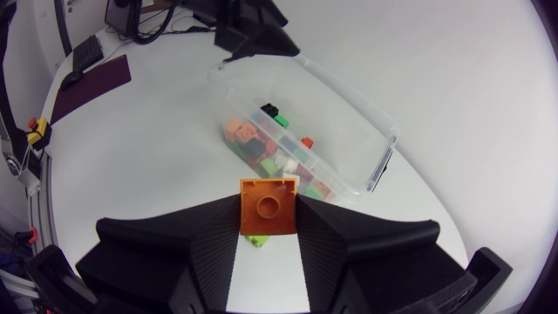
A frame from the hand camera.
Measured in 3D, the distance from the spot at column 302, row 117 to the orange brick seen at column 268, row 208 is 33 cm.
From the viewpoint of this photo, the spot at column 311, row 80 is 36 cm away.
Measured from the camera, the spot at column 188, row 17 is 90 cm away.
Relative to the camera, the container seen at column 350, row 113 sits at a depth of 34 cm.
